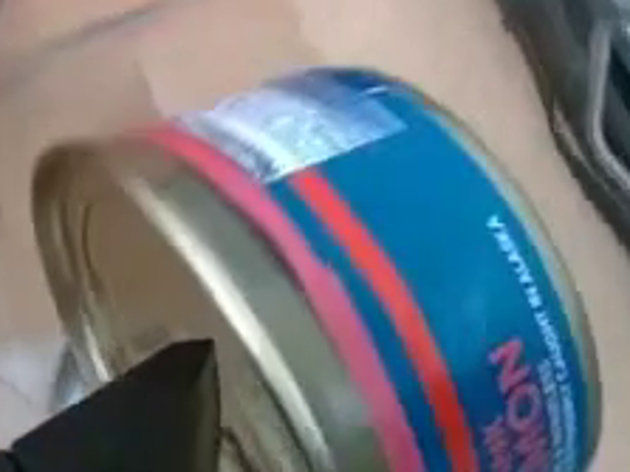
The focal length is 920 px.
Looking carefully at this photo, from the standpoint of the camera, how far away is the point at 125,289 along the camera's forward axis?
4.75 inches

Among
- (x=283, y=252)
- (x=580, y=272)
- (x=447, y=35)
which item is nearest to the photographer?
(x=283, y=252)

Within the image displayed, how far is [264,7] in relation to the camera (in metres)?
0.267

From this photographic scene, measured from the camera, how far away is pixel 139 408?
3.33 inches

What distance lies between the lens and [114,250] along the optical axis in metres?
0.119

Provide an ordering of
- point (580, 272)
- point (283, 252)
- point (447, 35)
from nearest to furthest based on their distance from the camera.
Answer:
point (283, 252)
point (580, 272)
point (447, 35)

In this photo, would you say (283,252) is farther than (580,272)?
No

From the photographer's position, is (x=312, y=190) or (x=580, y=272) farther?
(x=580, y=272)

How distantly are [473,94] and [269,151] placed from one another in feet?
0.548

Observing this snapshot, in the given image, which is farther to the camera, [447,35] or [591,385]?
[447,35]

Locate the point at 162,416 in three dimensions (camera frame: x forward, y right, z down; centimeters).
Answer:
(8.4, -1.4, 1.6)

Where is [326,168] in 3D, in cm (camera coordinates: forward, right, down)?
(10.6, 0.1, -0.8)

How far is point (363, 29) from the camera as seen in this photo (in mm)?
268

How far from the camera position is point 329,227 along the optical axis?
10.1cm

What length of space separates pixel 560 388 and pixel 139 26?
0.184 metres

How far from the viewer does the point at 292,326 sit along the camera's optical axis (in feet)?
0.310

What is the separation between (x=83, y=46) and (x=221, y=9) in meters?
0.041

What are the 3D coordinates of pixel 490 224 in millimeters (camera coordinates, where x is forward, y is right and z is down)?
(110, 21, -1)

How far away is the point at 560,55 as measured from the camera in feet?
0.875

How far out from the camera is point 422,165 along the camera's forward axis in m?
0.111

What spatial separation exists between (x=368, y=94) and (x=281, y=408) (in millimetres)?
46

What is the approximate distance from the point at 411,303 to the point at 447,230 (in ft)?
0.037

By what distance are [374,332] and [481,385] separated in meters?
0.015
